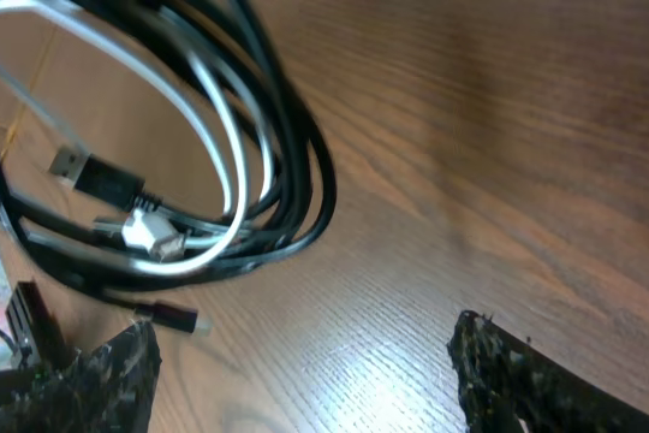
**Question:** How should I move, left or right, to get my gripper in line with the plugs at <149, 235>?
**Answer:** It's left for the plugs at <149, 235>.

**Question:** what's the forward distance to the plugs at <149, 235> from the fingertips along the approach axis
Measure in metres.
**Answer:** Approximately 0.053 m.

